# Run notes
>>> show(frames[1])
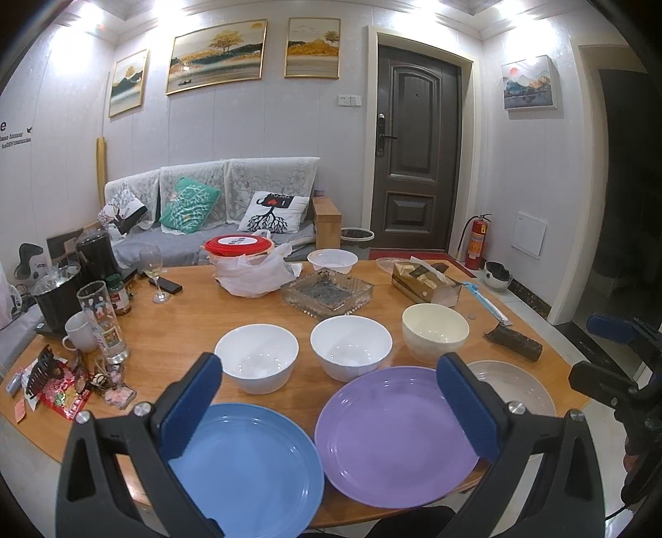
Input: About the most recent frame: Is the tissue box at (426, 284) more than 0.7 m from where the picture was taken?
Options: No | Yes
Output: No
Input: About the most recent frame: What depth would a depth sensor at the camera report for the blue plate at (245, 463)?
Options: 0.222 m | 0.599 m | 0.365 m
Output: 0.222 m
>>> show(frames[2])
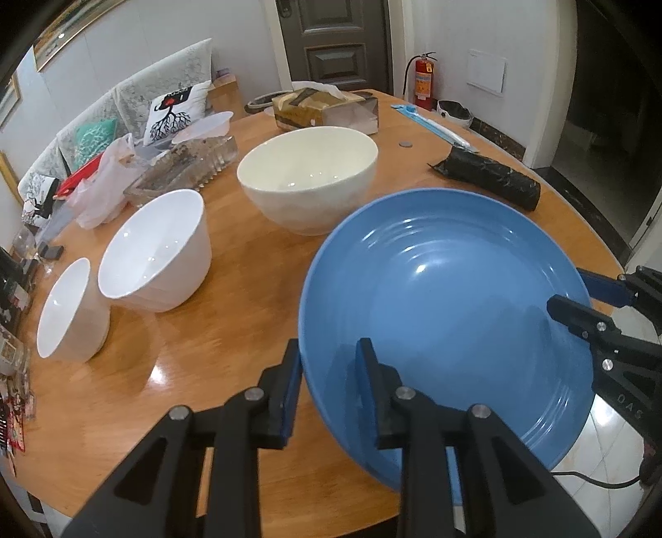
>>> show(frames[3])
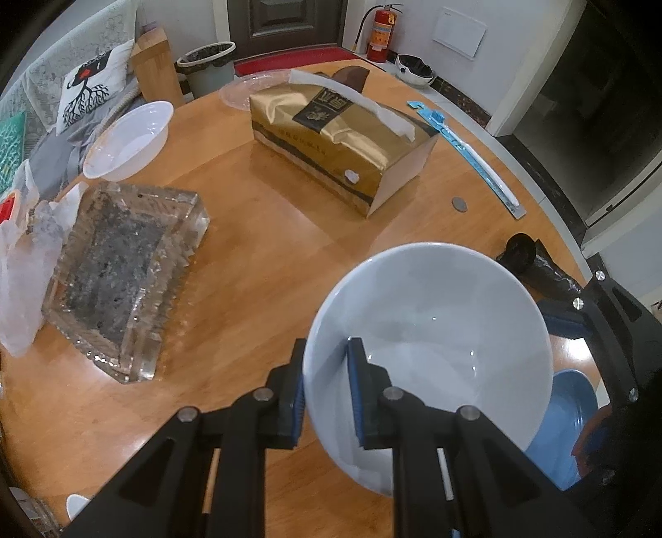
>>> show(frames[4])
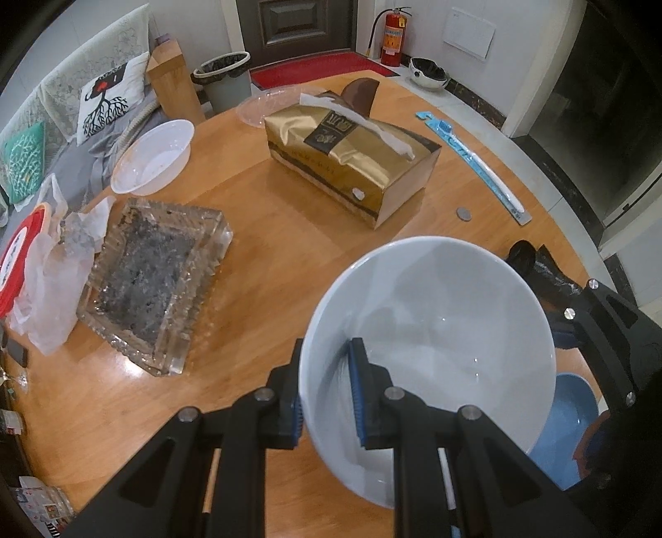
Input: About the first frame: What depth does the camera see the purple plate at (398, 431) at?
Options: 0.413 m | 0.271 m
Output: 0.271 m
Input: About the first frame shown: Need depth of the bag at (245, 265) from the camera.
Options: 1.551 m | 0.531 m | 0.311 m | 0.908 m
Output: 0.531 m
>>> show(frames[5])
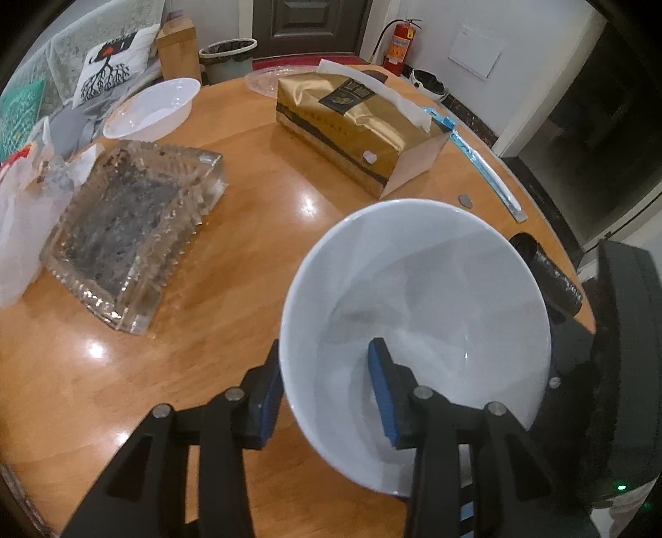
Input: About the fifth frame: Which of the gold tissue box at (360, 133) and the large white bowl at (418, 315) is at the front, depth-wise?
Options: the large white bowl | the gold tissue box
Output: the large white bowl
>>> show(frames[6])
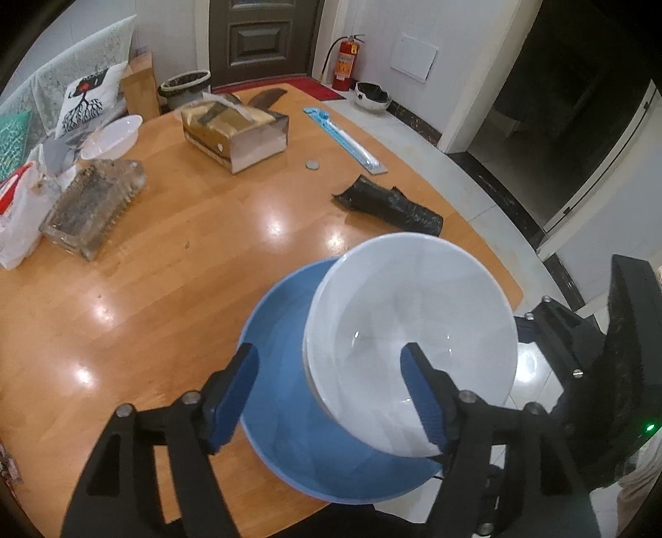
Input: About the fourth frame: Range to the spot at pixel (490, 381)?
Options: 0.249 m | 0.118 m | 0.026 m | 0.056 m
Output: 0.118 m
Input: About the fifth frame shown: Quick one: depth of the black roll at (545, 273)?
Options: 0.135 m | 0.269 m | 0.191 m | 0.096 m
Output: 0.191 m
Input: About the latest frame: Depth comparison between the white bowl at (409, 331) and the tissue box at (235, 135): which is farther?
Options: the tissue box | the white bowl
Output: the tissue box
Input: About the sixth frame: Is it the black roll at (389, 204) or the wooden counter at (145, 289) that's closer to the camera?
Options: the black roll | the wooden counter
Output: the wooden counter
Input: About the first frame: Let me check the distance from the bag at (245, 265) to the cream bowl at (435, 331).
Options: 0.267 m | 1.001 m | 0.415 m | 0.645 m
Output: 0.415 m
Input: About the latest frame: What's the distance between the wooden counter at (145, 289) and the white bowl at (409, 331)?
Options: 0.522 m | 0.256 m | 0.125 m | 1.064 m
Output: 0.256 m
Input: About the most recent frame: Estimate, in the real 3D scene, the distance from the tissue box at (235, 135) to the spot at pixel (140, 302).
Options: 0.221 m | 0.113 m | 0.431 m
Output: 0.221 m
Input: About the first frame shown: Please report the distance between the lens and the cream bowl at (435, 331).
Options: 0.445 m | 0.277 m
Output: 0.445 m
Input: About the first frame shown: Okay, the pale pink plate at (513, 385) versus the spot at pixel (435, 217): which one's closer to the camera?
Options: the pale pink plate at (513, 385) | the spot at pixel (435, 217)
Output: the pale pink plate at (513, 385)
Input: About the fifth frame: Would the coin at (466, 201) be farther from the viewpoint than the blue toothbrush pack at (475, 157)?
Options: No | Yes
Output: No
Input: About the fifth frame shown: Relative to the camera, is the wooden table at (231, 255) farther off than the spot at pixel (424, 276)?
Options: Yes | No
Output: Yes
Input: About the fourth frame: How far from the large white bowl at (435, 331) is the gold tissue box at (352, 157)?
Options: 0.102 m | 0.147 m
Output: 0.147 m
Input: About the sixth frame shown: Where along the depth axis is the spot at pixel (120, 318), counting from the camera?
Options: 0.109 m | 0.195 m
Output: 0.195 m
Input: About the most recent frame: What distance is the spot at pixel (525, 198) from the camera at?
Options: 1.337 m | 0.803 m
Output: 1.337 m
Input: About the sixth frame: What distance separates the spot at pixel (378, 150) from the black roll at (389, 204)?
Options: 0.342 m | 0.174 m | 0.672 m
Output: 0.174 m
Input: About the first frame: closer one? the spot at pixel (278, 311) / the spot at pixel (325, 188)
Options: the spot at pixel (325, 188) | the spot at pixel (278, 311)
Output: the spot at pixel (278, 311)
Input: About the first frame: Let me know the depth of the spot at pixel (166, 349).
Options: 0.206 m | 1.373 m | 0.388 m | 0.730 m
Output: 0.388 m
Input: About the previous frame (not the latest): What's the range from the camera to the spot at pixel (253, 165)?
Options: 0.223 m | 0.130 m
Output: 0.223 m
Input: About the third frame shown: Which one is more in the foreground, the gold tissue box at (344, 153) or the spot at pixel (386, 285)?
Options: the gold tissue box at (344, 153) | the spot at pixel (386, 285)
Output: the spot at pixel (386, 285)
